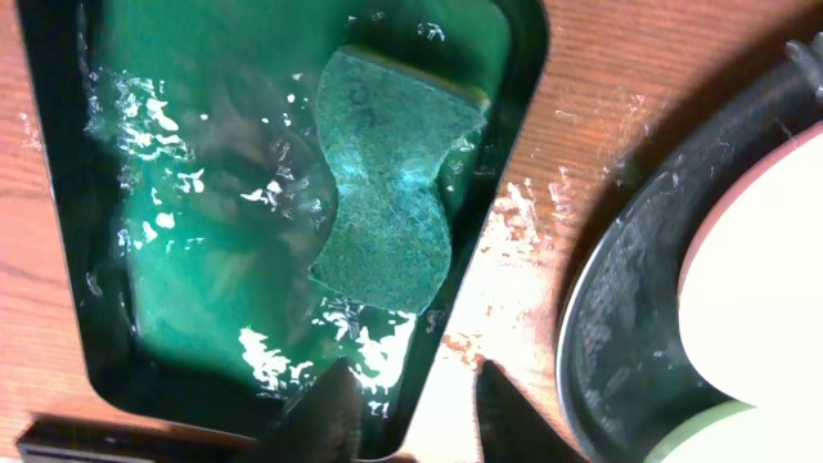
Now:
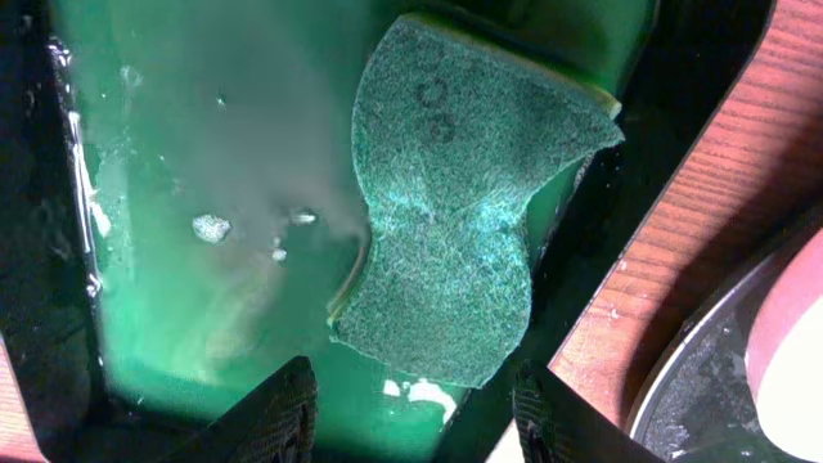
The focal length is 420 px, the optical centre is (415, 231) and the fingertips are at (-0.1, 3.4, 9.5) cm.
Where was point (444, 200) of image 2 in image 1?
[374, 167]
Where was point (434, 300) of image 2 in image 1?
[376, 242]
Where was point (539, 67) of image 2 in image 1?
[430, 77]
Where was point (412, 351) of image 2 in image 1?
[366, 285]
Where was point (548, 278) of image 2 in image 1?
[463, 225]
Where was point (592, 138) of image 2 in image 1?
[467, 122]
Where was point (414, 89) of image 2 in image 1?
[349, 93]
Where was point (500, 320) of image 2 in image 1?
[429, 258]
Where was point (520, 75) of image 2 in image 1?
[415, 82]
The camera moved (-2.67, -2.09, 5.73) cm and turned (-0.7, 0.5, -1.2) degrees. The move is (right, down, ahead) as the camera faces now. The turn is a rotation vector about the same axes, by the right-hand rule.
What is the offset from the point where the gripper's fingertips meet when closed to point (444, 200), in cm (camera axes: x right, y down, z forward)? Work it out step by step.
Match in image 1: (374, 167)
Lens distortion: small
Corrected for the turn = (374, 167) rotated by (0.7, -0.5, 1.2) degrees = (372, 161)
Shift in x = 372 − 444 = -72 px
Pixels from centre = 372 − 415 = -43 px
Depth = (focal length × move right − pixels from centre × move ahead) / shift = (420 × (-2.67) − (-43) × 5.73) / (-72) = (-1121.4 − (-246.39)) / (-72) = -875.01 / (-72) = 12.2 cm
Right of the camera = (x − centre x) × depth / focal length = (444 − 415) × 12.2 / 420 = 0.8 cm
Down from the camera = (y − centre y) × depth / focal length = (200 − 231) × 12.2 / 420 = -0.9 cm
Offset = (right, down, depth) − fingertips = (0.8, -0.9, 12.2) − (-0.1, 3.4, 9.5) = (0.9, -4.3, 2.7) cm
Is that point where the fingertips would close? no
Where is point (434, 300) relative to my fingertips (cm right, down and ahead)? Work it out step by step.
Match in image 1: (376, 242)
Lens distortion: small
Corrected for the turn = (376, 242) rotated by (0.7, -0.5, 1.2) degrees = (372, 236)
Shift in y = 236 − 300 = -64 px
Pixels from centre = 236 − 231 = 5 px
Depth = (focal length × move down − pixels from centre × move ahead) / shift = (420 × (-2.09) − 5 × 5.73) / (-64) = (-877.8 − 28.65) / (-64) = -906.45 / (-64) = 14.2 cm
Right of the camera = (x − centre x) × depth / focal length = (434 − 415) × 14.2 / 420 = 0.6 cm
Down from the camera = (y − centre y) × depth / focal length = (300 − 231) × 14.2 / 420 = 2.3 cm
Offset = (right, down, depth) − fingertips = (0.6, 2.3, 14.2) − (-0.1, 3.4, 9.5) = (0.7, -1.1, 4.7) cm
Is that point where the fingertips would close? no
